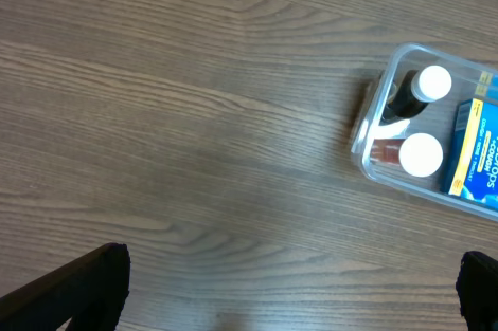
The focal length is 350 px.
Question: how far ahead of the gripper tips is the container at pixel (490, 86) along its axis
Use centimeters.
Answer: 27.9

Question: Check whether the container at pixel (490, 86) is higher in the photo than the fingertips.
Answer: yes

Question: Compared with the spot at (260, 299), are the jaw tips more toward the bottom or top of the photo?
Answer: top

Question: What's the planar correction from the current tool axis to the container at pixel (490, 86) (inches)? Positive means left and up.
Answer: (-8.2, -1.3)

